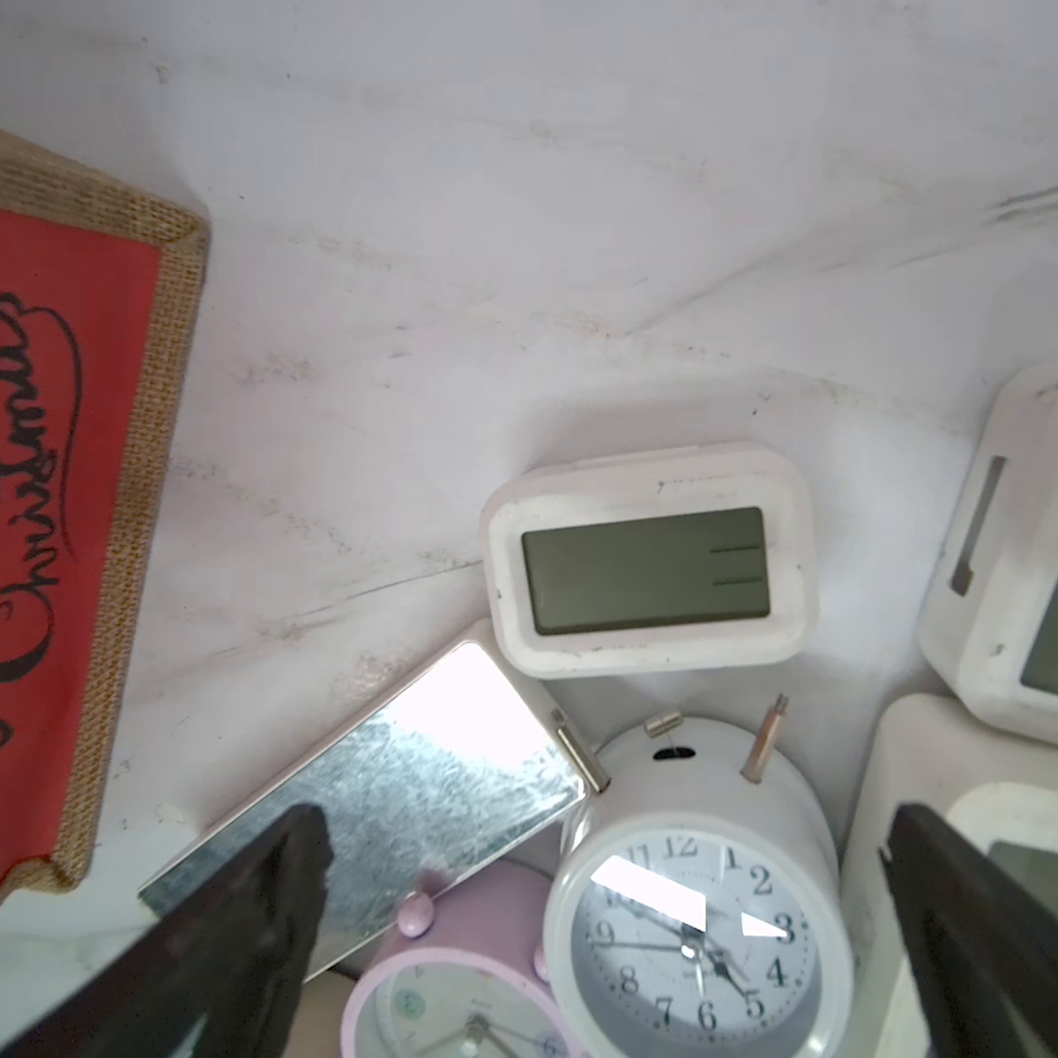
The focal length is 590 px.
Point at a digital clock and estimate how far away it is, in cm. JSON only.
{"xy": [646, 558], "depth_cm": 15.9}
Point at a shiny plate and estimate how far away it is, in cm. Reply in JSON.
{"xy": [399, 779], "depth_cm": 18.6}
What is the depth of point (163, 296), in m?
0.190
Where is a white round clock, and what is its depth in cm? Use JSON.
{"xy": [695, 917], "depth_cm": 16.5}
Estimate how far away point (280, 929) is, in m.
0.082
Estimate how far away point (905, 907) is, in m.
0.092
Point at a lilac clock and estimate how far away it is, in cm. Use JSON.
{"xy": [456, 1000], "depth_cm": 19.7}
